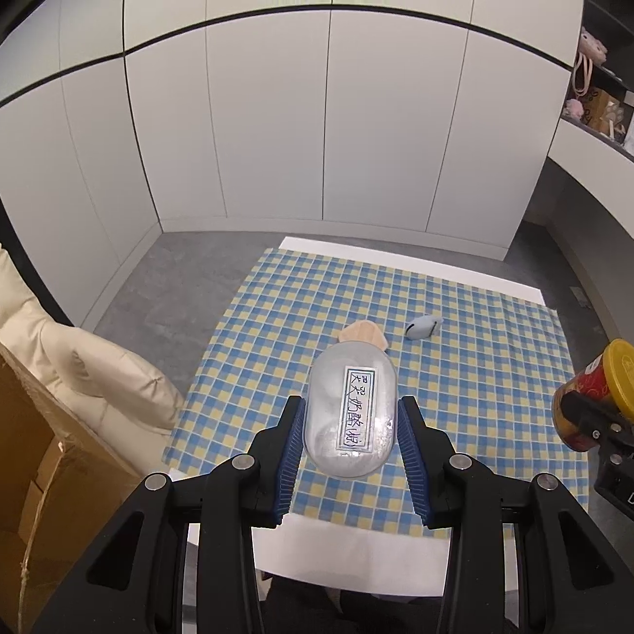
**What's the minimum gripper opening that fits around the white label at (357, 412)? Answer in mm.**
13

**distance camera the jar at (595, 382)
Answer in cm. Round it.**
13

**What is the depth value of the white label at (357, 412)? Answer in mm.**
113

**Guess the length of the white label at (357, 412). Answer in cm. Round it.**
3

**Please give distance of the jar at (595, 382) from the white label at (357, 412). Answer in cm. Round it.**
14

